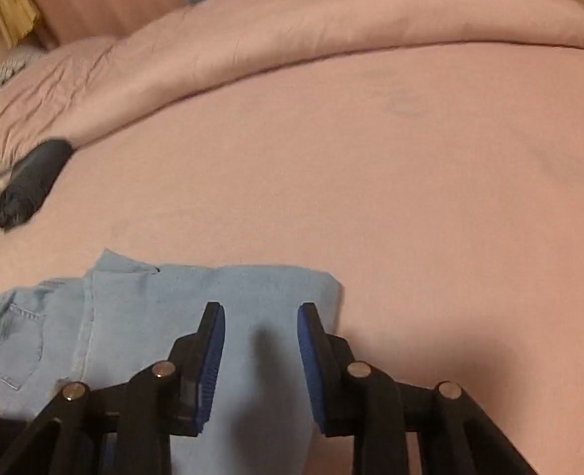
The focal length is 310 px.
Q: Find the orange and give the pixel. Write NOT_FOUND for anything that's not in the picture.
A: NOT_FOUND
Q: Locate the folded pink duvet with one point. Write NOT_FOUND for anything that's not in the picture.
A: [337, 21]
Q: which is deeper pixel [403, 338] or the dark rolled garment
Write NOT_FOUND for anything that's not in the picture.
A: The dark rolled garment
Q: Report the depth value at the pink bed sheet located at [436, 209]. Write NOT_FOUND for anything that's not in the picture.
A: 22.0 cm
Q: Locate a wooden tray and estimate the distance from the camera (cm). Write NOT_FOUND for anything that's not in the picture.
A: NOT_FOUND
